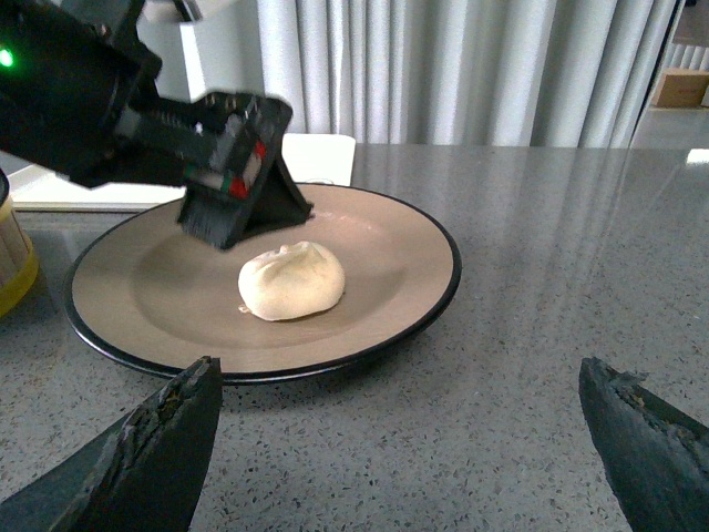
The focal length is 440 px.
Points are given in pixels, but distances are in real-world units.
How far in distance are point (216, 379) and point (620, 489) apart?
0.280 feet

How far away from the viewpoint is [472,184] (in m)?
0.521

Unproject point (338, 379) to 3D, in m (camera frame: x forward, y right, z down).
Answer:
(0.241, -0.009, 0.059)

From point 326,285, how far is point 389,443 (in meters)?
0.087

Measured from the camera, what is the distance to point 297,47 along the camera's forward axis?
0.614 m

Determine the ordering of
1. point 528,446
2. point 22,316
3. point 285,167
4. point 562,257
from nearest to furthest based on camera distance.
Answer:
point 528,446, point 285,167, point 22,316, point 562,257

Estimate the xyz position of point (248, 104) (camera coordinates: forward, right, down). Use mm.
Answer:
(186, -45, -71)

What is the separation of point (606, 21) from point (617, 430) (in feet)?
2.189

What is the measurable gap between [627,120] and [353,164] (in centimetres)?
41.5

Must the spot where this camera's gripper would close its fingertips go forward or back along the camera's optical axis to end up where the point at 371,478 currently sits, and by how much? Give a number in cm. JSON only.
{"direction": "forward", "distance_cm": 8.9}

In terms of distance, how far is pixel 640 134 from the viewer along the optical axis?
666mm

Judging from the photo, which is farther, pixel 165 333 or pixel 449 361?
pixel 449 361

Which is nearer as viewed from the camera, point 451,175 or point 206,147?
point 206,147

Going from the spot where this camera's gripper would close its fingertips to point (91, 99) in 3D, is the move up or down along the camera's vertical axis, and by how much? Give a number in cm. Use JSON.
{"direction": "up", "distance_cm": 8.7}

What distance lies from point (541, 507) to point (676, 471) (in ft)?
0.412

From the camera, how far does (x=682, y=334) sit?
0.278 metres

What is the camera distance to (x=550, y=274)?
1.120ft

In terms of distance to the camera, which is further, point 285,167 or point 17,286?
point 17,286

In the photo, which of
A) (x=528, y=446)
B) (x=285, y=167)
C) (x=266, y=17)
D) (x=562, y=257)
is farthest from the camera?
(x=266, y=17)

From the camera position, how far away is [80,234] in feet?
1.311

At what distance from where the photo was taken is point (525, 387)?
23.6cm

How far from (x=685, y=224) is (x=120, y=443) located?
511mm

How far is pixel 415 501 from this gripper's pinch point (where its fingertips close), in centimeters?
10.9

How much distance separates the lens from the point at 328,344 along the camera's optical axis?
0.680 feet

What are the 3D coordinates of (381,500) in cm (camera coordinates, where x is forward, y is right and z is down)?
(18.1, 1.1, 9.5)

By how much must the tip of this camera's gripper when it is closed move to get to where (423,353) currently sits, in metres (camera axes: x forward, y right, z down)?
(0.160, 0.033, 0.026)

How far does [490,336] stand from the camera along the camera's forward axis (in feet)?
0.902
